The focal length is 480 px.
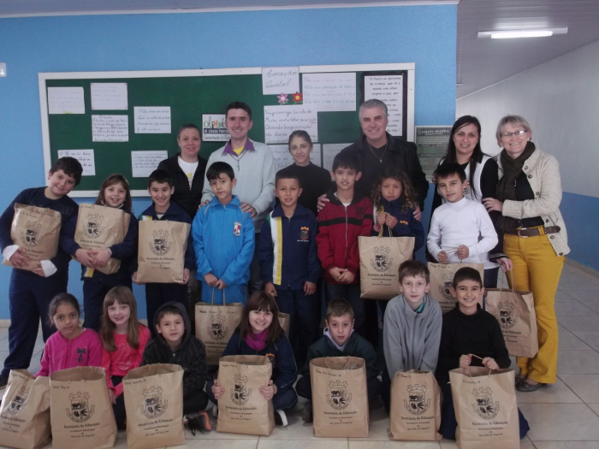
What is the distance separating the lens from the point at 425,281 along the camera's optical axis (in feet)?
7.75

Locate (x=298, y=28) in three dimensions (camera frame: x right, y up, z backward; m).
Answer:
(-0.01, 1.43, -3.49)

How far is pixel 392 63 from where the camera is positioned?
3.47 meters

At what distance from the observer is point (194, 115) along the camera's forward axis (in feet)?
11.8

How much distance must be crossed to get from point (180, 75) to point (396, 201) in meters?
1.91

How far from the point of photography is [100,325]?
2.54 m

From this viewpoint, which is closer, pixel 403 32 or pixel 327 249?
pixel 327 249

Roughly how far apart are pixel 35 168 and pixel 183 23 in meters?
1.62

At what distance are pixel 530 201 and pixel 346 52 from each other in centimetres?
172

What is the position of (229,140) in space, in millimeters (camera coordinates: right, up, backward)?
(-488, 587, -3338)

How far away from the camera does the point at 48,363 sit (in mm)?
2414

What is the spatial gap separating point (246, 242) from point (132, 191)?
1.37 metres

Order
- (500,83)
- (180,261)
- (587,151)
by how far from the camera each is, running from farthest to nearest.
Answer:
1. (500,83)
2. (587,151)
3. (180,261)

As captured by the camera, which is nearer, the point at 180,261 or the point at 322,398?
the point at 322,398

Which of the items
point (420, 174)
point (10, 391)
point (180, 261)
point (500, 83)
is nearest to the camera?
point (10, 391)

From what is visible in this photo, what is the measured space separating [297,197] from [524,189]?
1.28 meters

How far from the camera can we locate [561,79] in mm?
6613

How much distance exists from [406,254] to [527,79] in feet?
21.7

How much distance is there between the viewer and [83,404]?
210cm

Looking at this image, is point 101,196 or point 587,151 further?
point 587,151

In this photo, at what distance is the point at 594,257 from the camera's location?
575 cm

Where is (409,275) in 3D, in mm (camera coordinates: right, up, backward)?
(543, -253, -2354)

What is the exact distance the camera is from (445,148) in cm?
352
